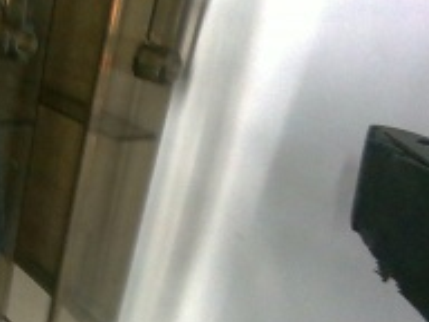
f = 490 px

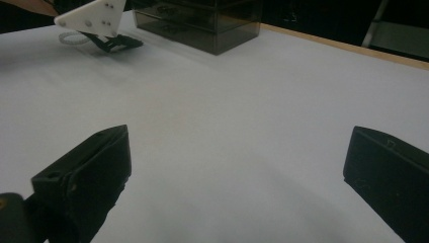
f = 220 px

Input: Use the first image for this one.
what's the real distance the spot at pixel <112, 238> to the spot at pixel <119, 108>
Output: around 0.045 m
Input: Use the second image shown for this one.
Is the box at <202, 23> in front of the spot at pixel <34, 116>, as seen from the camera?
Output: nope
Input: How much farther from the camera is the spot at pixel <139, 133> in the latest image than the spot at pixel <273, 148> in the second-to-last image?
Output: 0.083 m
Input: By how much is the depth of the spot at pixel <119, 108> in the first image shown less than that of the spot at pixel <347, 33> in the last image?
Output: 1.026 m
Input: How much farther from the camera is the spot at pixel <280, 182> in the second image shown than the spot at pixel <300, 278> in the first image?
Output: 0.039 m
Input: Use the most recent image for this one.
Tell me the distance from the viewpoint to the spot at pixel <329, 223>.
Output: around 0.149 m
